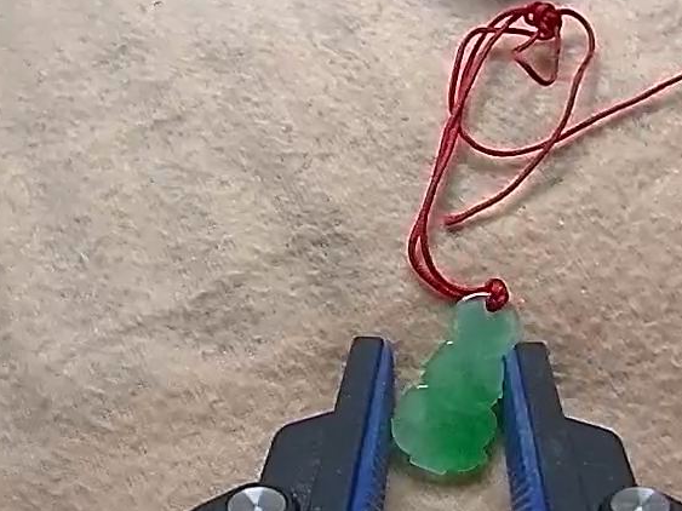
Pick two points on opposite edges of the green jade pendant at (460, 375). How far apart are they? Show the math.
Actual span ~ 3.1 cm
Opposite edges: (429, 474), (484, 300)
Span in the image = sqrt((484 - 429)**2 + (474 - 300)**2) = 182 px
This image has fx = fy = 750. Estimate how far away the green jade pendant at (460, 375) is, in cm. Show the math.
Depth = focal length * actual span / span in the image = 750 * 3.1 / 182 = 12.8 cm
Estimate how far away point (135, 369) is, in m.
0.119
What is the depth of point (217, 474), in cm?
11.2
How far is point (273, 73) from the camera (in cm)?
14.6
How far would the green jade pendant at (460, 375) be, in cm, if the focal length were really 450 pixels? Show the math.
Depth = focal length * actual span / span in the image = 450 * 3.1 / 182 = 7.7 cm
